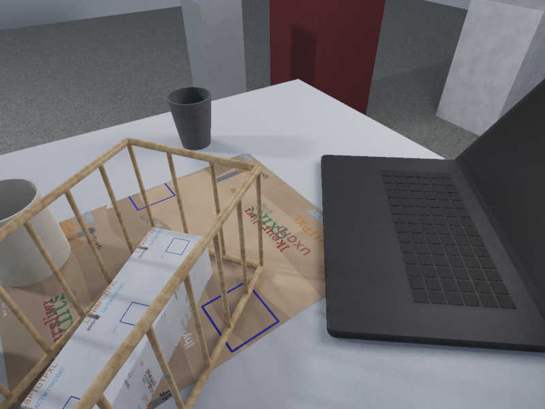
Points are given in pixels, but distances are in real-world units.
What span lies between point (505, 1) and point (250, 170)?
198.6 cm

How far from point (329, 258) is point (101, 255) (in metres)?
0.30

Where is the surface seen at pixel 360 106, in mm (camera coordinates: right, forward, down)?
(511, 2093, -566)

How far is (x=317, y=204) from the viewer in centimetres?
56.3

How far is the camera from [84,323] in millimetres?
332

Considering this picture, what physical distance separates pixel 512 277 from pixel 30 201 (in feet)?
2.01

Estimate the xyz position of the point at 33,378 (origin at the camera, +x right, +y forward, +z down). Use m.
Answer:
(-0.234, 0.354, 0.170)

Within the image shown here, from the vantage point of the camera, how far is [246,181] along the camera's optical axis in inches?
13.39

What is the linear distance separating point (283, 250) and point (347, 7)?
1.56 metres

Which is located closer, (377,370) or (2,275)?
(377,370)

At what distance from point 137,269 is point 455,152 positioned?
1.87 metres

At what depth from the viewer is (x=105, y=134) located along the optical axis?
73.6cm

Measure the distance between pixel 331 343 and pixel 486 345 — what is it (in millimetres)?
159

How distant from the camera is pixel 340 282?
433 millimetres

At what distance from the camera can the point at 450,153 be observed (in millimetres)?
1863

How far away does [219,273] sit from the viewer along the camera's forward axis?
1.083 feet

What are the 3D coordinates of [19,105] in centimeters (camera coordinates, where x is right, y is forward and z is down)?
(-162.5, 232.2, -63.2)

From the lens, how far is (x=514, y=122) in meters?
0.55

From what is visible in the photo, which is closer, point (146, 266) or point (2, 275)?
point (146, 266)

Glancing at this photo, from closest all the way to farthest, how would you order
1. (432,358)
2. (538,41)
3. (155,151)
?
(432,358), (155,151), (538,41)

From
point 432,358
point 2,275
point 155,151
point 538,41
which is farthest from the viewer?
point 538,41

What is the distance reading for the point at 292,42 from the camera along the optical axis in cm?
183.8
